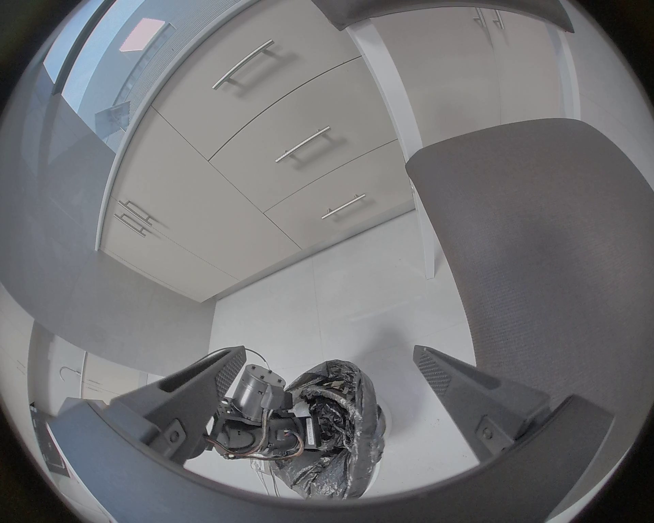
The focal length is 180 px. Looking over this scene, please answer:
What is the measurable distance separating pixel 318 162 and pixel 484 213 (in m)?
0.424

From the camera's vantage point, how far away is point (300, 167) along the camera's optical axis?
1.424 ft

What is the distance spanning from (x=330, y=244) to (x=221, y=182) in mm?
495

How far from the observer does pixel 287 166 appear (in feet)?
1.392

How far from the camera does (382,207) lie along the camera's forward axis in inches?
22.64

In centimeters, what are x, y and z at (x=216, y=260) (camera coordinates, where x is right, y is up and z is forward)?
(-46.9, 0.5, 67.3)

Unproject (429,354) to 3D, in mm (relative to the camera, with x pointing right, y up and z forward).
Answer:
(53, -48, 77)

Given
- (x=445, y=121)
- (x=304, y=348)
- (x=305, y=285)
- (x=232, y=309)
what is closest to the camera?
(x=445, y=121)

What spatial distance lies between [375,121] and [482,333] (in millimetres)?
472

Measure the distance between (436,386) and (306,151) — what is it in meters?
0.488

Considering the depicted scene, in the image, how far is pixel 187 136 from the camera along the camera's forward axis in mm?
301

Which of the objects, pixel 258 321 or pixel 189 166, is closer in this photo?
pixel 189 166

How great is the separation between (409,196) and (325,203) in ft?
0.964

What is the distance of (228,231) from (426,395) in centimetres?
78.5

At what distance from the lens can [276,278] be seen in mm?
860

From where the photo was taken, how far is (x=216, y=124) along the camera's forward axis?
0.989ft

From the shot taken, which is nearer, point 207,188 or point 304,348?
point 207,188

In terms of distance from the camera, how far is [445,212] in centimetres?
12.5

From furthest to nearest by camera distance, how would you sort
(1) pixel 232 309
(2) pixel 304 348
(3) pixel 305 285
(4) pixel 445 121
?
1. (1) pixel 232 309
2. (3) pixel 305 285
3. (2) pixel 304 348
4. (4) pixel 445 121

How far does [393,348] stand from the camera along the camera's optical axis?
46.3cm

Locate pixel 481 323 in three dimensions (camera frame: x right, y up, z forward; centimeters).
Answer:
(8.9, -3.6, 7.9)

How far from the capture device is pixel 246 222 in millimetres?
551

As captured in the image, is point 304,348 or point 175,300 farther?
point 175,300
